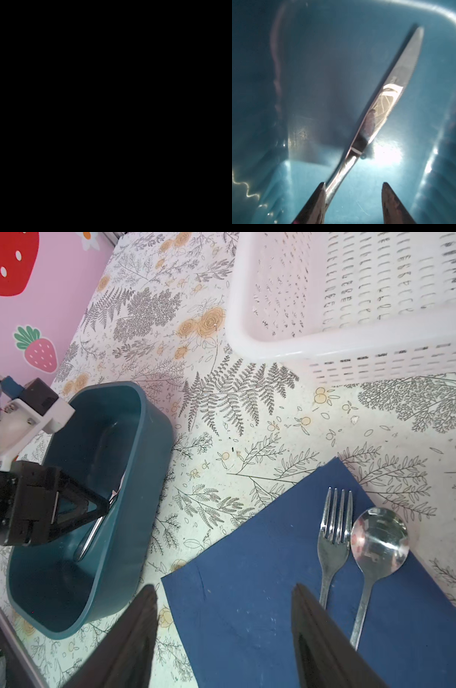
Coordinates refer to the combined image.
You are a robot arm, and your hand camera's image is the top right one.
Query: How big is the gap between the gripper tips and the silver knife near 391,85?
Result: 78 mm.
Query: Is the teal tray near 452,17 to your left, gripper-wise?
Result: No.
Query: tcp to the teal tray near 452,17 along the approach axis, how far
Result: 37 mm.
